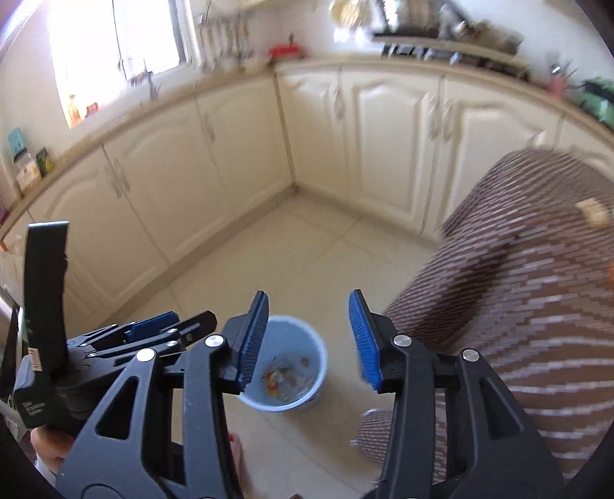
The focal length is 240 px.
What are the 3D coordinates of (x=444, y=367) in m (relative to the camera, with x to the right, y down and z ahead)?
(0.045, 0.044, 0.060)

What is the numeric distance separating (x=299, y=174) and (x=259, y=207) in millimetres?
305

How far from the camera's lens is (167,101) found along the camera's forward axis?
70.3 centimetres

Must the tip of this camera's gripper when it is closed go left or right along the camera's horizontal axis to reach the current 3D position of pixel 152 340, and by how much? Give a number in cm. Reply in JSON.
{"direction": "left", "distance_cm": 9.3}

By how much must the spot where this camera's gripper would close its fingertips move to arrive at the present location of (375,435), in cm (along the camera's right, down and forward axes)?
(8.7, 22.7, 9.2)

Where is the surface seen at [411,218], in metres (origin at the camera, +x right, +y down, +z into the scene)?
(0.447, -0.081, 0.961)

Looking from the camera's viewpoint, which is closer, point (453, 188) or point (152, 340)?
point (152, 340)

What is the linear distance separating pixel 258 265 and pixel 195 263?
36.0cm

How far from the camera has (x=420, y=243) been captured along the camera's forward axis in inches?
39.79

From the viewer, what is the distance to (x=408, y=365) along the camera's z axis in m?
0.062

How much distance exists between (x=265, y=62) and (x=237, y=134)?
714mm

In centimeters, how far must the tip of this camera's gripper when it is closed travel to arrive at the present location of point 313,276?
87.2

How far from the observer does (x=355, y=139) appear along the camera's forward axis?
93.5cm

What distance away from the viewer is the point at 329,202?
4.418 ft

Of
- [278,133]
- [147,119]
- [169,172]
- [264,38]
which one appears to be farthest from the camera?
[264,38]

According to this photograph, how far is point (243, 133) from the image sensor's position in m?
1.036

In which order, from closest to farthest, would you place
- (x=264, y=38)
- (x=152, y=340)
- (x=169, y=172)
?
1. (x=152, y=340)
2. (x=169, y=172)
3. (x=264, y=38)

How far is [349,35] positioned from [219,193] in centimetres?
125.5

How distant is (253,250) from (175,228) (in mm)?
405

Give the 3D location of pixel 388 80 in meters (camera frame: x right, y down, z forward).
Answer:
(0.276, -0.545, 0.660)

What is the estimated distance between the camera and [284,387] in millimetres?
644

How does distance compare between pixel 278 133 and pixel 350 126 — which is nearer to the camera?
pixel 350 126

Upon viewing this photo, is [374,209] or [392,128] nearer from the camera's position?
[392,128]

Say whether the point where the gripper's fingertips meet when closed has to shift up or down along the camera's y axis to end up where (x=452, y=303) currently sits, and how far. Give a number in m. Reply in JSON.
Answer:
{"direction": "down", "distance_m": 0.025}

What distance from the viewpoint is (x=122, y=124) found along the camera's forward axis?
608 mm

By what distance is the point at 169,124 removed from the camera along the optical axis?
29.79 inches

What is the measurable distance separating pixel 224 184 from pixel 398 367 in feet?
3.772
